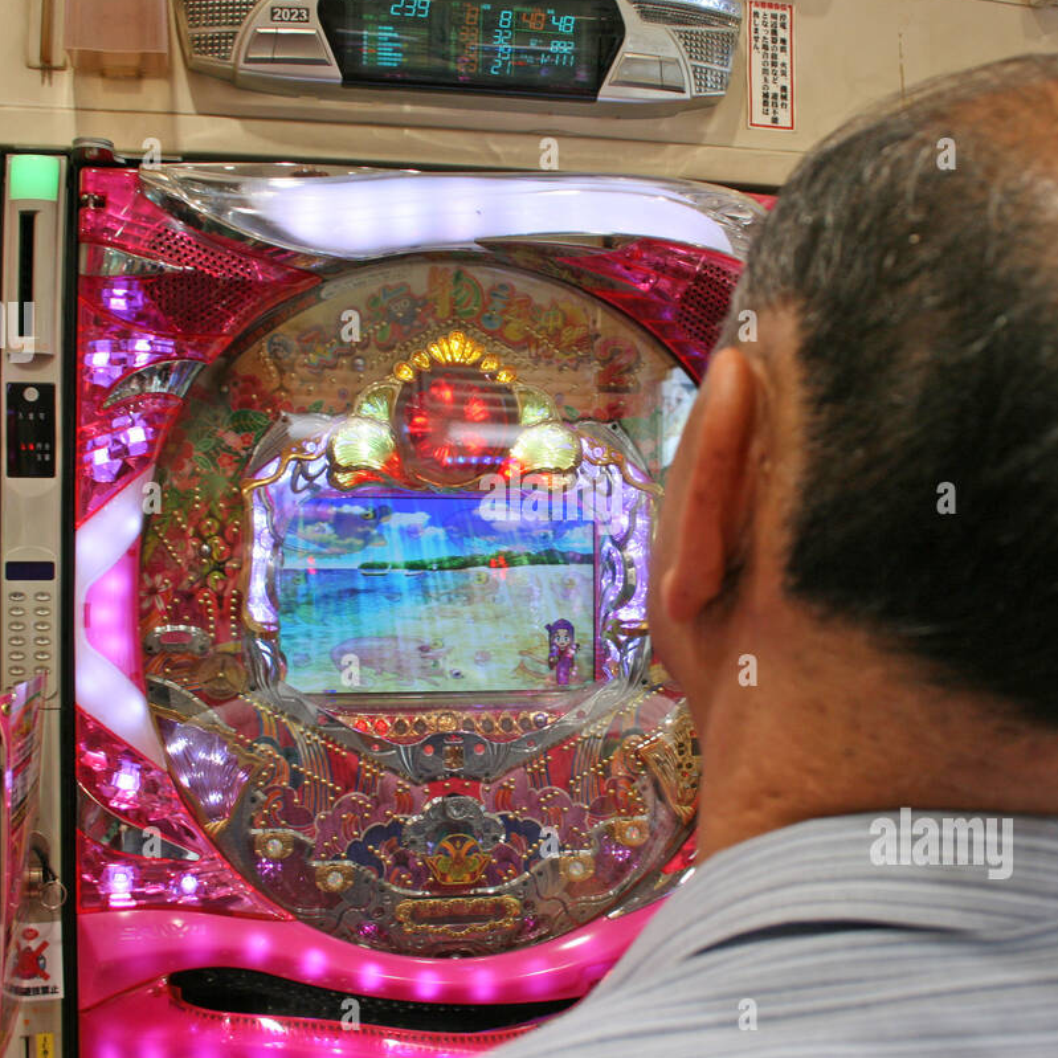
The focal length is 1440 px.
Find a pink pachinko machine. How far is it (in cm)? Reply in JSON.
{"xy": [378, 599], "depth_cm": 96.8}
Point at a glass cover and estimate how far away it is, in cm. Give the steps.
Position in the image: (424, 608)
Opposite edges: (408, 261), (440, 954)
Apparent size = sqrt((440 - 408)^2 + (954 - 261)^2) = 694 px
Real size ≈ 46.8 cm
Distance = focal length * real size / apparent size = 1440 * 46.8 / 694 = 97.1 cm
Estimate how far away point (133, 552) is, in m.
0.941
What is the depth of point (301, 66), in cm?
95.5
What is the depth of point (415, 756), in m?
0.975
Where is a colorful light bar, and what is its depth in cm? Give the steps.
Position in the image: (452, 211)
Opposite edges: (147, 186), (756, 211)
Apparent size = sqrt((756 - 147)^2 + (211 - 186)^2) = 610 px
Real size ≈ 40.3 cm
Distance = focal length * real size / apparent size = 1440 * 40.3 / 610 = 95.1 cm
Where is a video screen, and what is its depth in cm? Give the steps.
Position in the image: (434, 597)
Opposite edges: (280, 587), (592, 608)
Apparent size = sqrt((592 - 280)^2 + (608 - 587)^2) = 313 px
Real size ≈ 21.2 cm
Distance = focal length * real size / apparent size = 1440 * 21.2 / 313 = 97.5 cm
